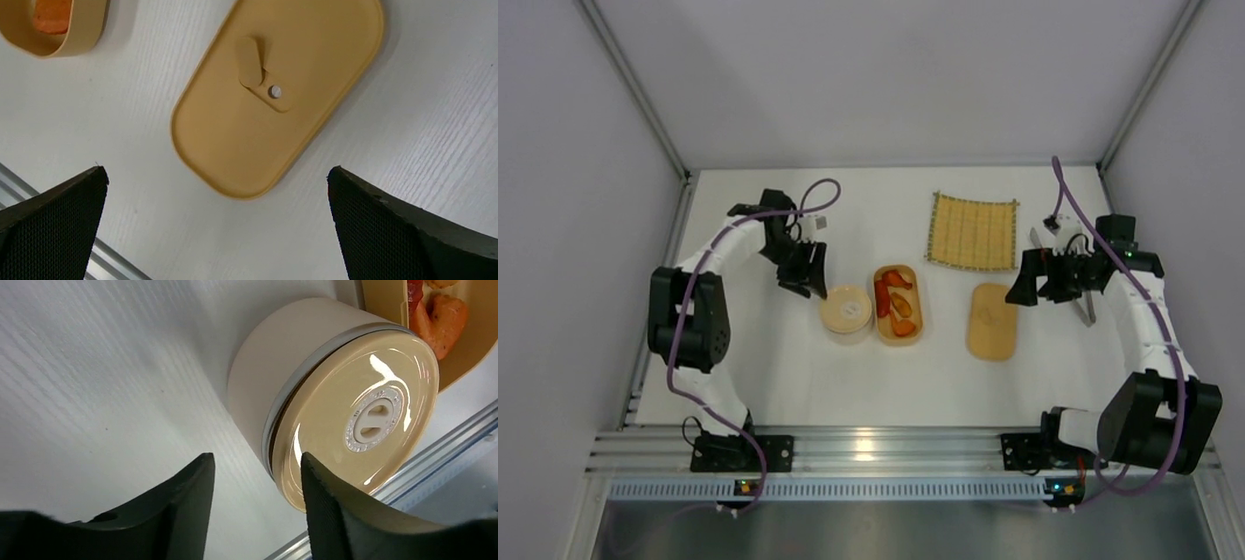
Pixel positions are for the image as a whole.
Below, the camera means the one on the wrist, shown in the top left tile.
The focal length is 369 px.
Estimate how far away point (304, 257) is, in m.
0.288
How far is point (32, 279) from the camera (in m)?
0.092
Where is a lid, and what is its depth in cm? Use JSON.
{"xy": [280, 74], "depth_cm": 26.3}
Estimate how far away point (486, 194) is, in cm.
22.7
